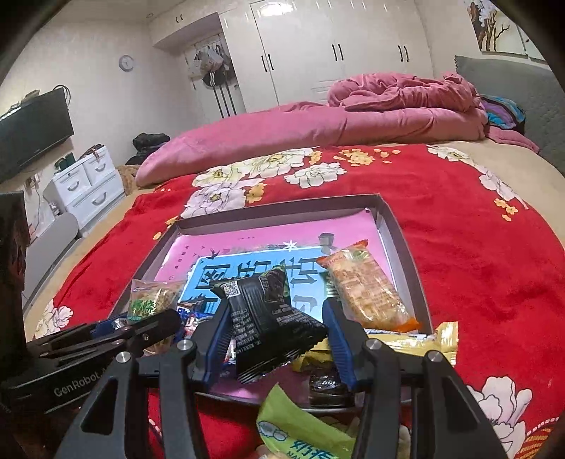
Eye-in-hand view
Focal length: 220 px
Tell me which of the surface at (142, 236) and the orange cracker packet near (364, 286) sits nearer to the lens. Going with the orange cracker packet near (364, 286).
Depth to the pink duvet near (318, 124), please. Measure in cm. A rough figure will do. Looks like 53 centimeters.
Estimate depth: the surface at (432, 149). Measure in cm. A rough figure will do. The depth is 35 centimeters.
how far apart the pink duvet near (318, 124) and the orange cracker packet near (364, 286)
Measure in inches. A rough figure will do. About 21 inches.
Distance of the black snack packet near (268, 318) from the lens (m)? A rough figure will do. Estimated at 0.10 meters.
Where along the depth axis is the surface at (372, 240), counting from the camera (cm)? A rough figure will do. Estimated at 22 centimeters.
